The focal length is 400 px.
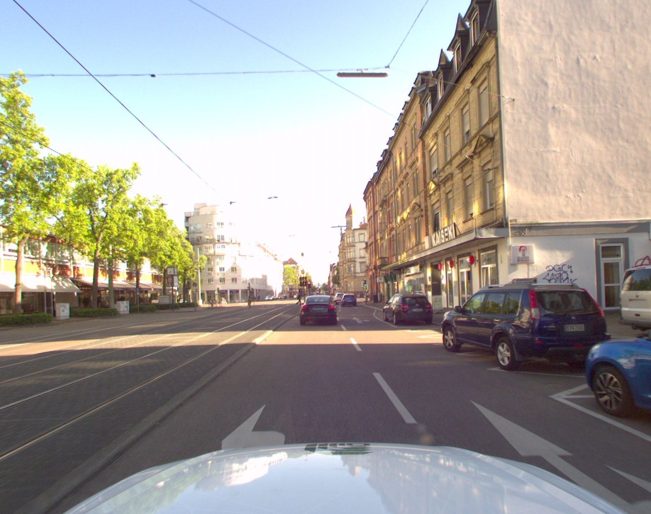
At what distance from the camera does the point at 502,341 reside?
7934 mm

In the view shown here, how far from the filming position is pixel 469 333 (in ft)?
30.5

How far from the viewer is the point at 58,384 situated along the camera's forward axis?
7180 millimetres

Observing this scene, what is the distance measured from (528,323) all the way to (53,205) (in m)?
39.7

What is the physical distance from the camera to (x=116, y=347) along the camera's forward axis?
41.6 feet

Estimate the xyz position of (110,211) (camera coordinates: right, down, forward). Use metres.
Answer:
(-20.26, -4.08, 38.76)

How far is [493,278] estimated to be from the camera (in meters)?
18.5

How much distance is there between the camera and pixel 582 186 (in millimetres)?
16992

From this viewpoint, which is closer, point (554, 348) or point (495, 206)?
point (554, 348)

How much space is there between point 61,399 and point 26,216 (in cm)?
2617

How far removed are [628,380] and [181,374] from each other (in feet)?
23.0

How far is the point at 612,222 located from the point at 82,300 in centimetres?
4955

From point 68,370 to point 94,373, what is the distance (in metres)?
0.94

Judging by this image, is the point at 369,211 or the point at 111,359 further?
the point at 369,211

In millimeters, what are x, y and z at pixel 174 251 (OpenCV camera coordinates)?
(-20385, -527, 54934)

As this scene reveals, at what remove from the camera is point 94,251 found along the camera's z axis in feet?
126

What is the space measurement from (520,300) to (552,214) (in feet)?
37.1

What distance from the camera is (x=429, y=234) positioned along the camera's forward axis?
2908 centimetres

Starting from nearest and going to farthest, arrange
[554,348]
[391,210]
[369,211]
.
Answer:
[554,348] → [391,210] → [369,211]

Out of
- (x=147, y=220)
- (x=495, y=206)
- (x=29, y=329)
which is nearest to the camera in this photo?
(x=495, y=206)

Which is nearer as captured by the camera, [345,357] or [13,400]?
[13,400]

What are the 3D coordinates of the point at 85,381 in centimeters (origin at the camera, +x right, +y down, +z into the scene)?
(-440, 228, 728)

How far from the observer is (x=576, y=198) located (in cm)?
1694
